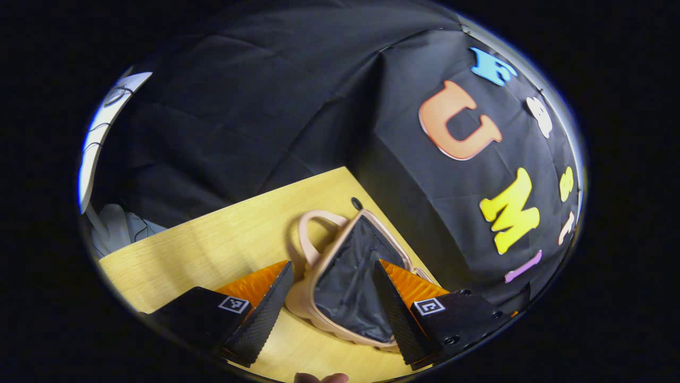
**Question:** Tell me which of pixel (x=409, y=221) and pixel (x=243, y=235) is more distant from the lens. Reply in plain English.
**Answer:** Between pixel (x=409, y=221) and pixel (x=243, y=235), the greater distance from the camera belongs to pixel (x=409, y=221).

**Question:** Of pixel (x=224, y=143) and pixel (x=347, y=159), which has the smaller depth? Reply in plain English.
**Answer:** Comparing pixel (x=224, y=143) with pixel (x=347, y=159), the nearer to the camera is pixel (x=224, y=143).

**Question:** How far does the camera sit from pixel (x=281, y=123)? Reply in plain English.
**Answer:** Pixel (x=281, y=123) lies at roughly 0.452 m from the camera.

**Question:** In this picture, how far from the camera is pixel (x=427, y=193)? Reply in plain English.
**Answer:** Looking through the camera, pixel (x=427, y=193) is about 0.511 m away.

**Question:** distance from camera to pixel (x=365, y=120)? Reply in plain English.
**Answer:** The depth of pixel (x=365, y=120) is 0.500 m.

**Question:** how far is it pixel (x=427, y=193) to pixel (x=365, y=120)
Reply in plain English.
**Answer:** The direct distance between pixel (x=427, y=193) and pixel (x=365, y=120) works out to 0.343 m.

**Question:** What is the true 3D distance from pixel (x=347, y=159) to pixel (x=224, y=143)? Reply in plain English.
**Answer:** The vector from pixel (x=347, y=159) to pixel (x=224, y=143) has a length of 0.425 m.

